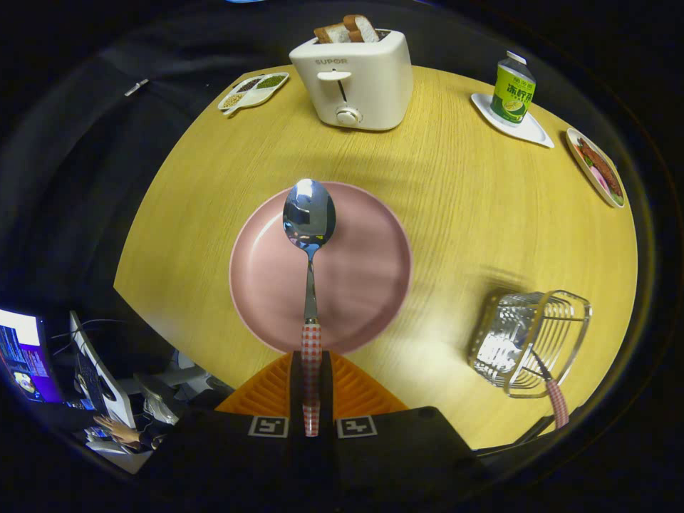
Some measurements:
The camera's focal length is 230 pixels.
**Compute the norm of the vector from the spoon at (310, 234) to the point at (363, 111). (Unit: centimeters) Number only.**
20.8

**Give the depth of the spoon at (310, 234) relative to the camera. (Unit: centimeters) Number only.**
18.2

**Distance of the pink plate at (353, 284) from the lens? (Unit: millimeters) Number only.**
238

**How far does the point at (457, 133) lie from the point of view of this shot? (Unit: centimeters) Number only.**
26.5

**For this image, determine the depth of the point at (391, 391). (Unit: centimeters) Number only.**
20.3

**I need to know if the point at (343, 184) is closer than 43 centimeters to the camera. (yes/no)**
Yes

